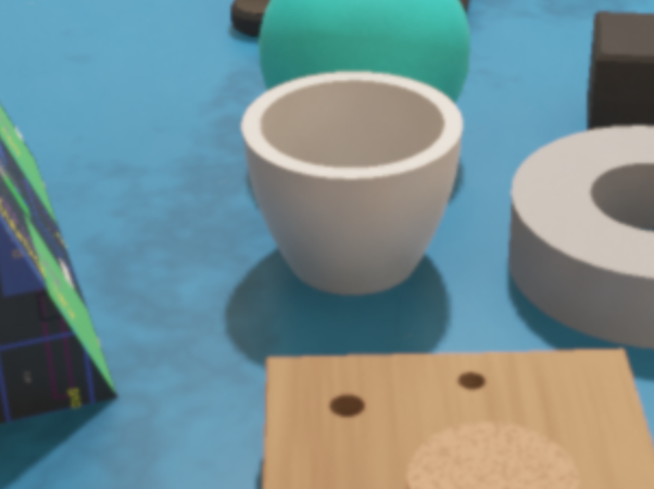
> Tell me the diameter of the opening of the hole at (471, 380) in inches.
0.2 inches.
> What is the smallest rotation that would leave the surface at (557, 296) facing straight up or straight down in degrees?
90°.
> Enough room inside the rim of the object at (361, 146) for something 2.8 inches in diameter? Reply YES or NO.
NO.
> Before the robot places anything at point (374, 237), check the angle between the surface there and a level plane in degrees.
77°.
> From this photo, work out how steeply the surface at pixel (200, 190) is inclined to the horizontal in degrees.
0°.
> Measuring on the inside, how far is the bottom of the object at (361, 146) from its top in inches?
1.4 inches.
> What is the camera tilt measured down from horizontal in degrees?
33°.
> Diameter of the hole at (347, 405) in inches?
0.3 inches.
